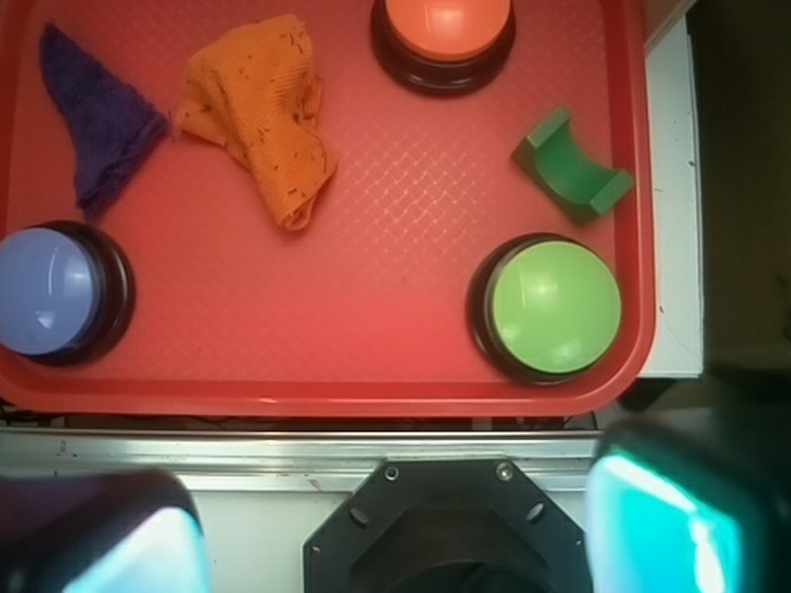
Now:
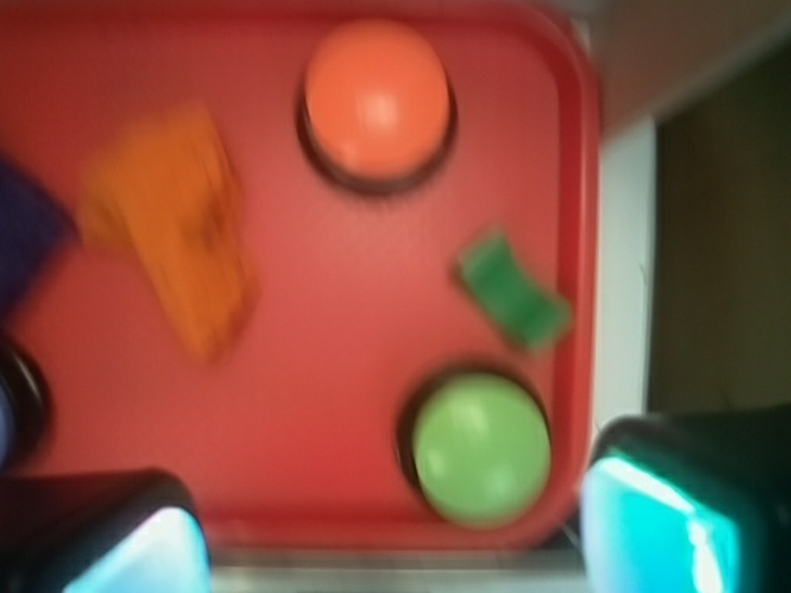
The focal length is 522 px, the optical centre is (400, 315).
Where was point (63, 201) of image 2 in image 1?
[161, 102]
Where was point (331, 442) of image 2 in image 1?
[408, 319]
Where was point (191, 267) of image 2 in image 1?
[286, 139]
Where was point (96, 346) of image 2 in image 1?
[187, 231]
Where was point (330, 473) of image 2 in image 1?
[407, 350]
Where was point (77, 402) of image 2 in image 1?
[166, 285]
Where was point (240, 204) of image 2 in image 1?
[322, 102]
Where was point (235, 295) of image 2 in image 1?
[321, 175]
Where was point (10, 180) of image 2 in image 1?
[112, 83]
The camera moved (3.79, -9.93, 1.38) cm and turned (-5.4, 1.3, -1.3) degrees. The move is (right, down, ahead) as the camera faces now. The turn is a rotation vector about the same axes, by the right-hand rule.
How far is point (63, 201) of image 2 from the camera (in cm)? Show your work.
Match in image 1: (161, 102)
Lens distortion: too large to triangulate
Depth by eye: about 28.2 cm
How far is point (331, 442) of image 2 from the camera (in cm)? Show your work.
Match in image 1: (408, 319)
Lens distortion: small
Corrected for the turn = (408, 319) rotated by (5.4, -1.3, 1.3) degrees = (397, 270)
Parallax in y = 270 - 442 = -172 px
Pixels from centre = 270 - 315 = -45 px
Depth = (focal length * move down - pixels from centre * move ahead) / parallax = (522 * (-9.93) - (-45) * 1.38) / (-172) = (-5183.46 - (-62.1)) / (-172) = -5121.36 / (-172) = 29.8 cm
